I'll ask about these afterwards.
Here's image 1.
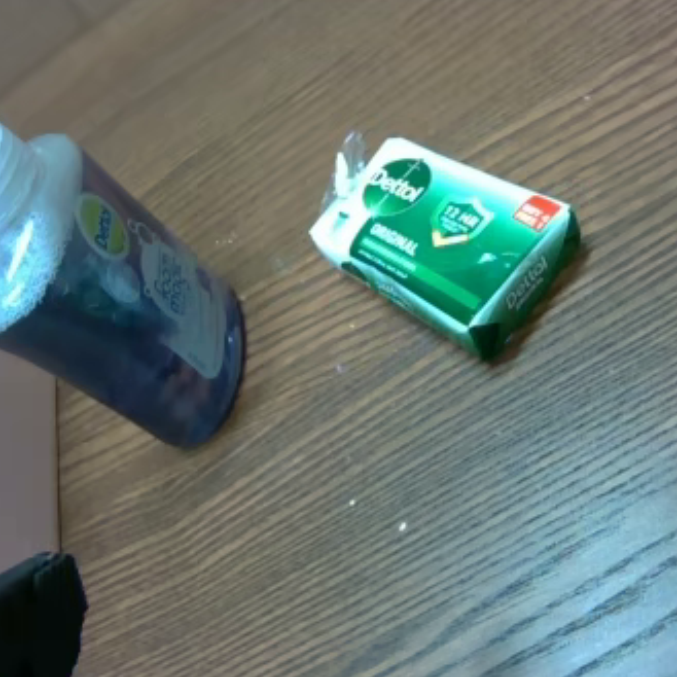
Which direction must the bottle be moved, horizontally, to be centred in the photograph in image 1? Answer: Right
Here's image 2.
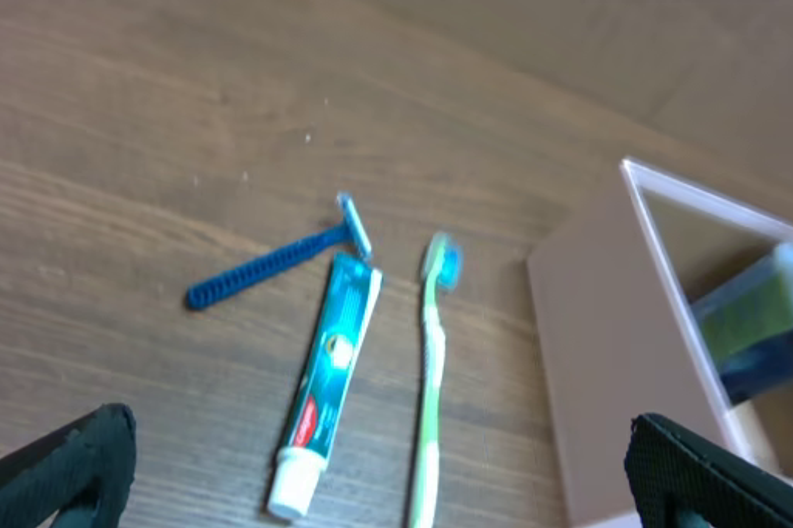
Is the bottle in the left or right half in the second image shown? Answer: Right
